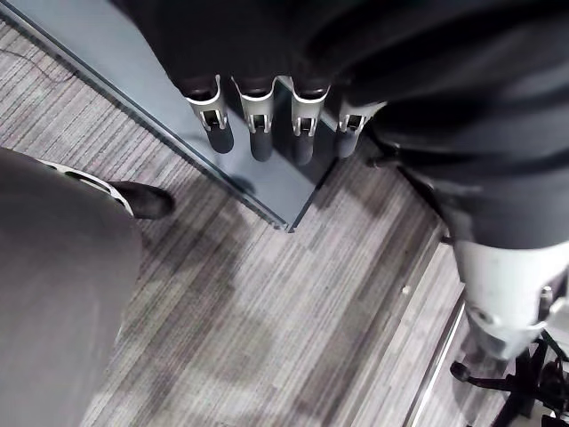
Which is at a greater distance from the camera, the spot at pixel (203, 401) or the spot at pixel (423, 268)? The spot at pixel (423, 268).
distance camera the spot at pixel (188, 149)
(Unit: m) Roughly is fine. About 0.45 m.
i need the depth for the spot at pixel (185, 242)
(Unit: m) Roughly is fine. About 0.59 m.
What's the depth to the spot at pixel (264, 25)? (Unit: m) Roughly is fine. About 0.07 m.
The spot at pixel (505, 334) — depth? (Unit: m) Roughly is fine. About 0.12 m.
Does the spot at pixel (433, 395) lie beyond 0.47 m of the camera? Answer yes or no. Yes.
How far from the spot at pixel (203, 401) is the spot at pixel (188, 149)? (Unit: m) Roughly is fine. About 0.56 m.
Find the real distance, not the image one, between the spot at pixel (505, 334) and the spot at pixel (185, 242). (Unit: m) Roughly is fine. About 0.57 m.
